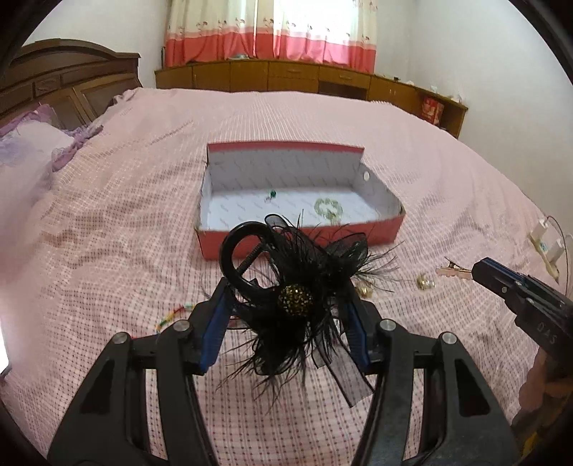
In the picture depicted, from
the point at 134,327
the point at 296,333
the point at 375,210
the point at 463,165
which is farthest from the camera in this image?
the point at 463,165

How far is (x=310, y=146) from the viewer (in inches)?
12.67

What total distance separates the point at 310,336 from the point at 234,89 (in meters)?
2.344

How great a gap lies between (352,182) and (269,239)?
31.1 cm

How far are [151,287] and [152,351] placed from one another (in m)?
0.156

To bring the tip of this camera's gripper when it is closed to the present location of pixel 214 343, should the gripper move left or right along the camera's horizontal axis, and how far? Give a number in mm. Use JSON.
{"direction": "left", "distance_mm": 27}

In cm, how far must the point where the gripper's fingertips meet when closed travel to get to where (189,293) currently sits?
11.6

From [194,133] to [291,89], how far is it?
183.2cm

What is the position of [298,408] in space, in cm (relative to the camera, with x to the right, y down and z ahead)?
(1.1, 13.2, 12.3)

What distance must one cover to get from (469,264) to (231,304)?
34.3cm

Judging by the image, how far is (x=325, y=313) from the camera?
10.8 centimetres

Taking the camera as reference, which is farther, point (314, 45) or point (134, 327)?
point (314, 45)

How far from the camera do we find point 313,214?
309mm

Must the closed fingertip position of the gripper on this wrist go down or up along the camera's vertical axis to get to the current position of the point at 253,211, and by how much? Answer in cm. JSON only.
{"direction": "up", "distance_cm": 6.1}

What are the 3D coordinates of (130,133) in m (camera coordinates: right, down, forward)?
(-0.464, -0.293, 0.501)

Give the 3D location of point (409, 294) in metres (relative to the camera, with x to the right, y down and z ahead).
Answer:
(0.141, 0.072, 0.210)

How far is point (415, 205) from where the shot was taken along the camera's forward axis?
0.338 meters

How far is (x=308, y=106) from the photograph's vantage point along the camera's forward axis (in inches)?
33.02

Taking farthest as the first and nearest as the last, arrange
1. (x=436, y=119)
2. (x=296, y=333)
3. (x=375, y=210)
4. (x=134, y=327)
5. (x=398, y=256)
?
(x=436, y=119)
(x=375, y=210)
(x=398, y=256)
(x=134, y=327)
(x=296, y=333)

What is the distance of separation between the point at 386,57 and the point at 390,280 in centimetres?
292.5

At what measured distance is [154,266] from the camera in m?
0.213

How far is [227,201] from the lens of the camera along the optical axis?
0.320 meters

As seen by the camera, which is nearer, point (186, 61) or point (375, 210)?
point (375, 210)

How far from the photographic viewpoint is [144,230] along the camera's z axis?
0.846 feet

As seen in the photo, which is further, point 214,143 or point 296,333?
point 214,143

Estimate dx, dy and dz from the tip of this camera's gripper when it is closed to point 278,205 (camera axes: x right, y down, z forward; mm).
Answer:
(-7, -71, 189)

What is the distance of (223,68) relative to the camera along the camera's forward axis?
170.4cm
